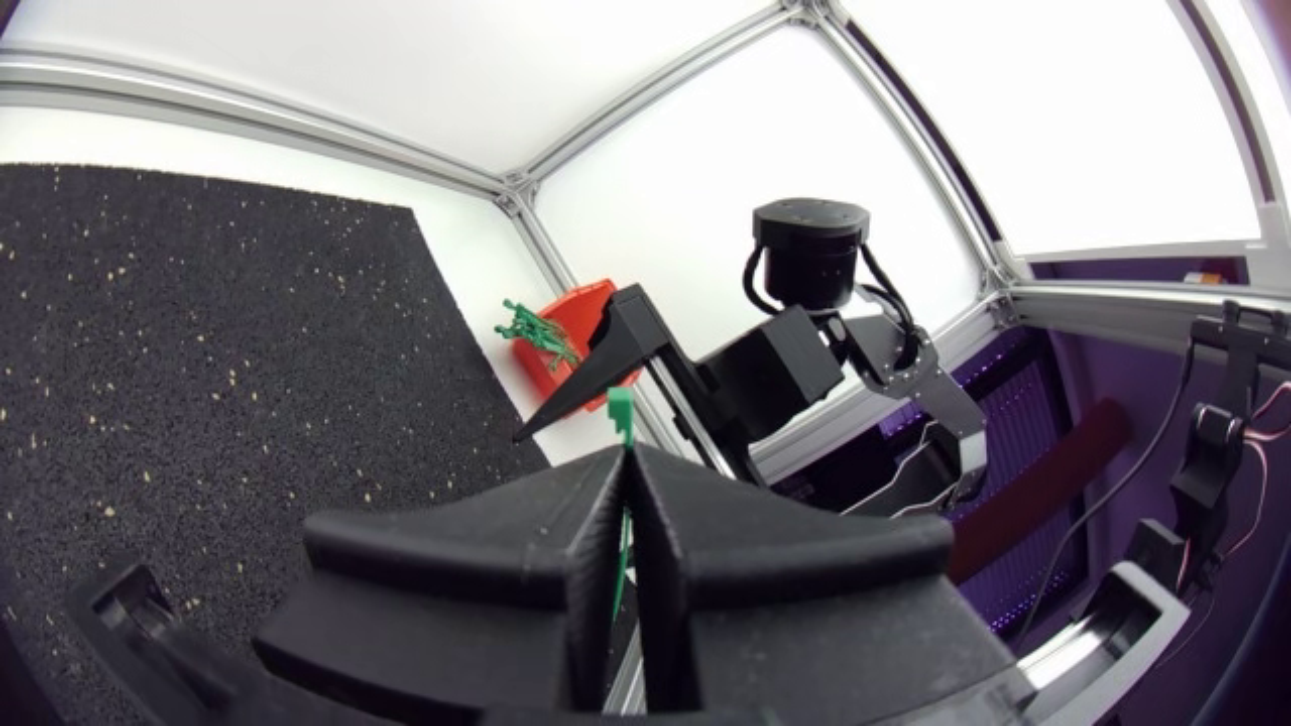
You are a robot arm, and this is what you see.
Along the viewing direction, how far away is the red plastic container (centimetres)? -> 75.7cm
